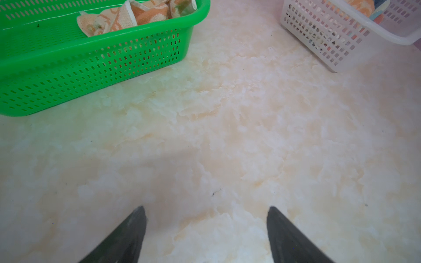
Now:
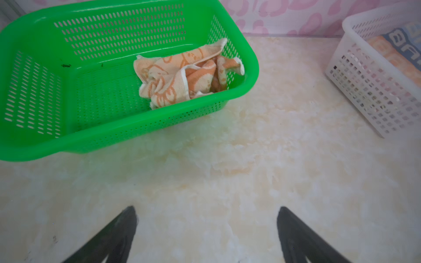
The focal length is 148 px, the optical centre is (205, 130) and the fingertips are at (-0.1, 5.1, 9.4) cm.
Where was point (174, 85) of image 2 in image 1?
[119, 21]
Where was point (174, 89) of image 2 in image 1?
[120, 25]
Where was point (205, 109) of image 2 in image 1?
[162, 53]
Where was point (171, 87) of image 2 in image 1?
[117, 23]
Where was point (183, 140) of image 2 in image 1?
[144, 92]
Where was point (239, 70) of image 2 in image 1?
[191, 5]
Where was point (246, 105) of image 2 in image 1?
[208, 55]
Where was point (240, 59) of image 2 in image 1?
out of view
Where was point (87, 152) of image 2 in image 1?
[27, 115]
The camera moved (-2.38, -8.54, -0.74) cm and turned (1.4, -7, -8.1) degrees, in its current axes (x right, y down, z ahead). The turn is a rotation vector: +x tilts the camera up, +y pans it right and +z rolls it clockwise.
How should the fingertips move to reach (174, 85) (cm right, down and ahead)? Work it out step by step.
Match in image 1: (119, 21)
Lens distortion: small
Corrected for the turn = (119, 21) rotated by (-1.4, 7, 8.1) degrees = (157, 23)
Shift in y = 23 - 85 = -62 px
Pixels from centre = 23 - 130 = -107 px
Depth = (focal length * move down - pixels from centre * move ahead) / shift = (148 * (-8.54) - (-107) * (-0.74)) / (-62) = (-1263.92 - 79.18) / (-62) = -1343.1 / (-62) = 21.7 cm
Right of the camera ~ -4.6 cm
Down from the camera ~ -6.2 cm
Offset = (right, down, depth) - fingertips = (-4.6, -6.2, 21.7) - (-0.1, 5.1, 9.4) = (-4.5, -11.3, 12.3) cm
Between the fingers? no
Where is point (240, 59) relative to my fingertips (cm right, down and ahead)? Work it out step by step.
Match in image 1: out of view, so can't triangulate
Depth by eye ~ 23.5 cm
Right of the camera ~ 5.6 cm
Down from the camera ~ -10.6 cm
Offset = (right, down, depth) - fingertips = (5.6, -10.6, 23.5) - (-0.1, 5.1, 9.4) = (5.7, -15.7, 14.1) cm
Between the fingers? no
